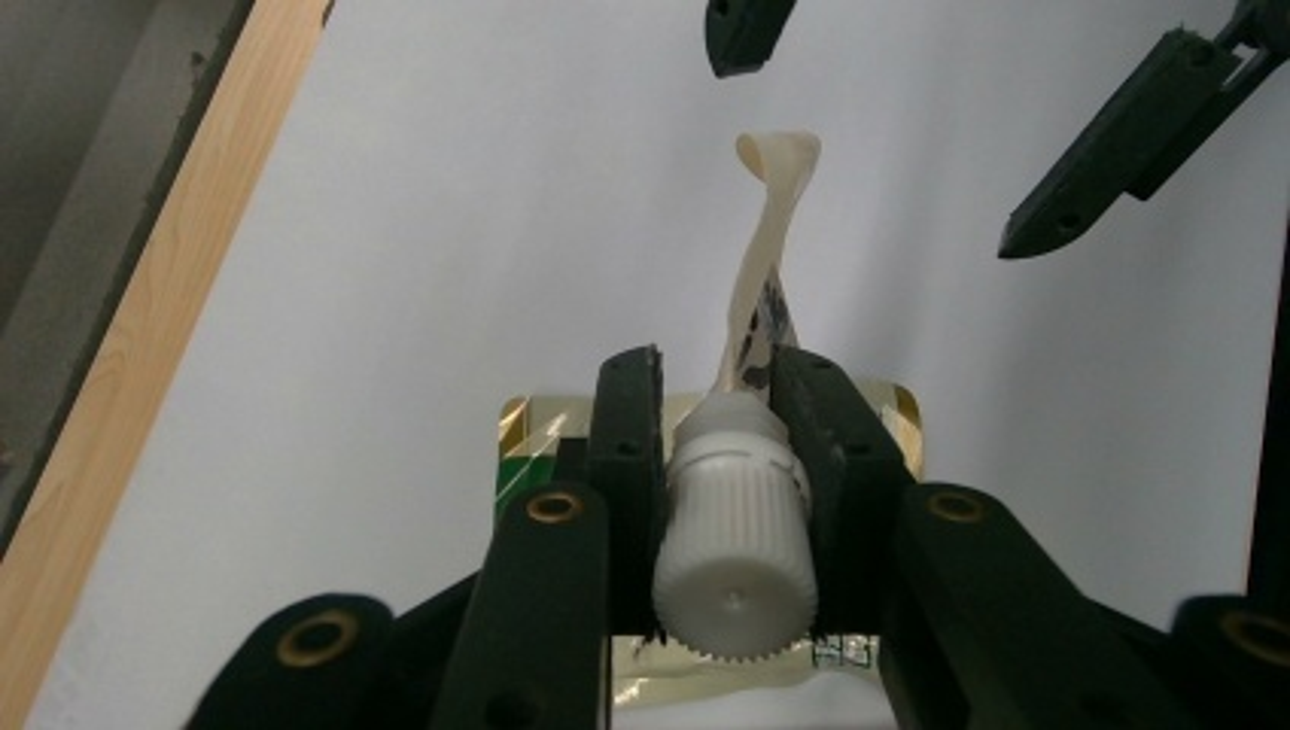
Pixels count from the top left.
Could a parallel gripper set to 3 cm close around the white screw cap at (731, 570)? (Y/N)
Y

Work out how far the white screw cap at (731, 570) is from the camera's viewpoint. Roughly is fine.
In this image, the depth of the white screw cap at (731, 570) is roughly 7 cm.

